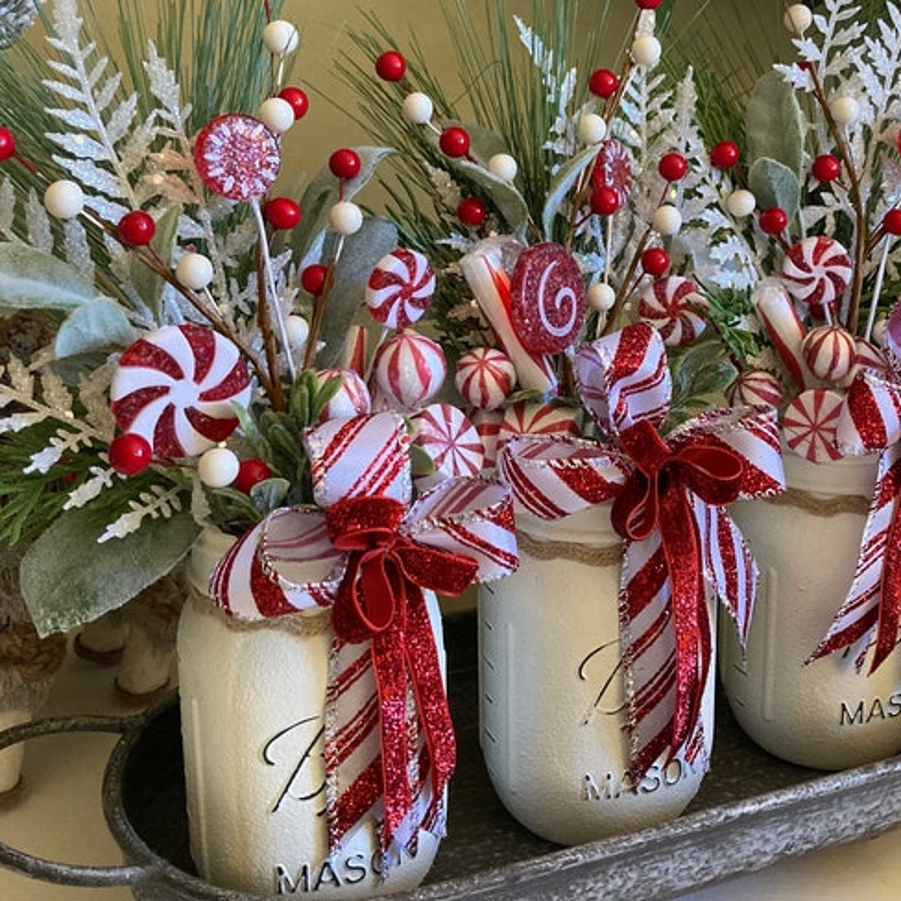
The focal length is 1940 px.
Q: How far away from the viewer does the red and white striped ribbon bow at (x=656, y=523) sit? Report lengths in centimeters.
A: 64.0
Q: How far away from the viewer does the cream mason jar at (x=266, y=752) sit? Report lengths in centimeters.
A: 61.3
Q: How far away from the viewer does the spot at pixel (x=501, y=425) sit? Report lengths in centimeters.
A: 65.9
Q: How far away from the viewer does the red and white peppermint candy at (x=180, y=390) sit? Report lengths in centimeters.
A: 58.1
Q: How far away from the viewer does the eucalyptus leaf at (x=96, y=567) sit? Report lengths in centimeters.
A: 60.3
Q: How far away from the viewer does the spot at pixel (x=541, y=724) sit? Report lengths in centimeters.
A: 66.6
